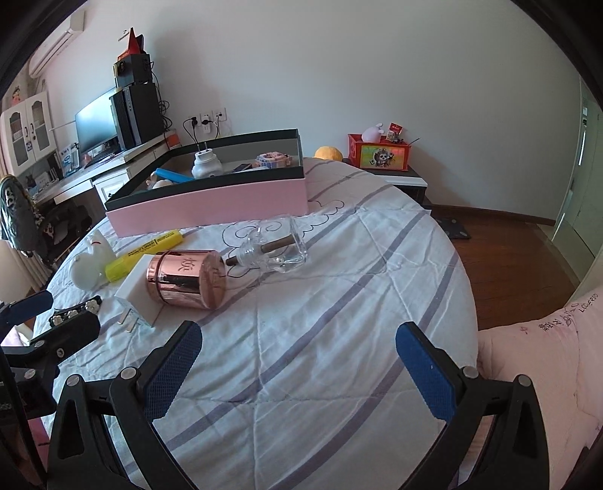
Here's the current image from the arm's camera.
The spot at pixel (183, 115) is at a depth of 44.7 inches.
Measured from the camera, the spot at pixel (451, 132) is 45.1 inches away.
The additional distance from the camera to the spot at pixel (226, 82), beyond the spot at pixel (398, 320), is 34.5 inches.
Of the spot at pixel (250, 268) and the spot at pixel (447, 165), the more remote from the camera is the spot at pixel (447, 165).
In this image, the depth of the spot at pixel (204, 367) is roughly 5.2 inches.
The distance from the spot at pixel (183, 115) to the spot at pixel (447, 165) is 71.3 inches.
